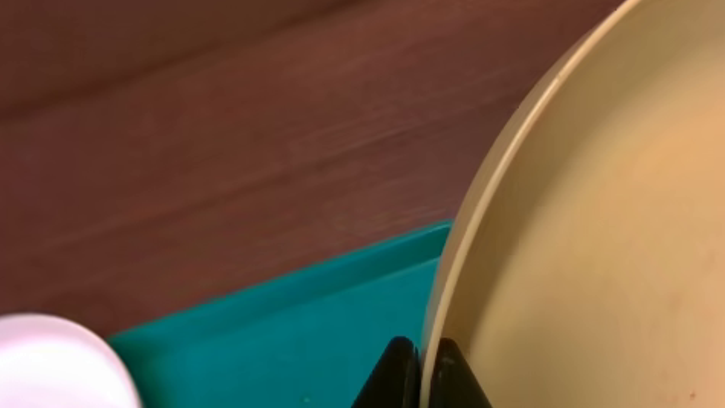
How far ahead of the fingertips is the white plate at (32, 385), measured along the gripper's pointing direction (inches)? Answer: 5.4
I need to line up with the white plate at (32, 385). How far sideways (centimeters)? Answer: left 23.1
